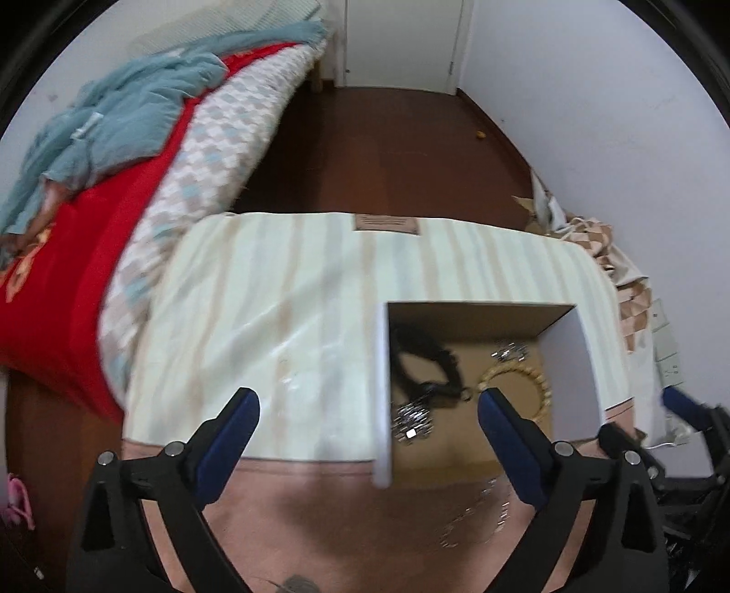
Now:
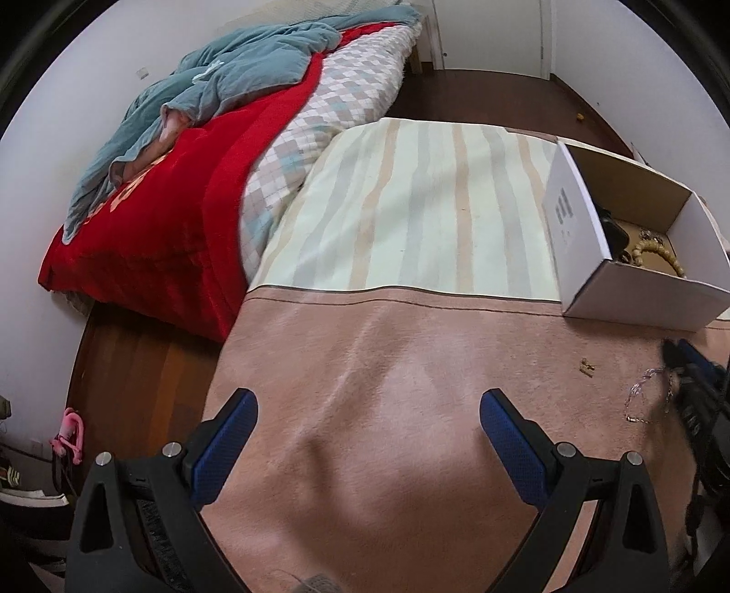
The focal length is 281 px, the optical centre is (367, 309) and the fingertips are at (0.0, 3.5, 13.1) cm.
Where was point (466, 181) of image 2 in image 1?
[289, 323]
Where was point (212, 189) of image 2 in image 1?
[74, 334]
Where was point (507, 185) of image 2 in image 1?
[336, 320]
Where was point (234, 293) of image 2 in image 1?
[115, 412]
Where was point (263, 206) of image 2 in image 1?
[118, 349]
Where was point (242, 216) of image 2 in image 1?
[103, 361]
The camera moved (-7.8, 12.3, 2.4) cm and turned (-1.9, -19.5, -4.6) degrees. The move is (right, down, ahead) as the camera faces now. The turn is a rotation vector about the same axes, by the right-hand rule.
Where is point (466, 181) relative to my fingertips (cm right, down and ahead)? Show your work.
Match in image 1: (289, 323)
Lens distortion: too large to triangulate
Estimated depth: about 23.5 cm
Right of the camera: about 9.5 cm
Down from the camera: about -12.2 cm
From the fingertips = (right, down, depth) - fingertips = (9.5, -12.2, 23.5) - (0.0, 3.5, 13.1) = (9.5, -15.7, 10.4) cm
Between the fingers? no
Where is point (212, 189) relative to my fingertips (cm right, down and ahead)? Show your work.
Match in image 1: (74, 334)
Lens distortion: too large to triangulate
Estimated depth: about 24.9 cm
Right of the camera: about -16.6 cm
Down from the camera: about -12.9 cm
From the fingertips = (right, down, depth) - fingertips = (-16.6, -12.9, 24.9) - (0.0, 3.5, 13.1) = (-16.6, -16.4, 11.8) cm
Between the fingers? no
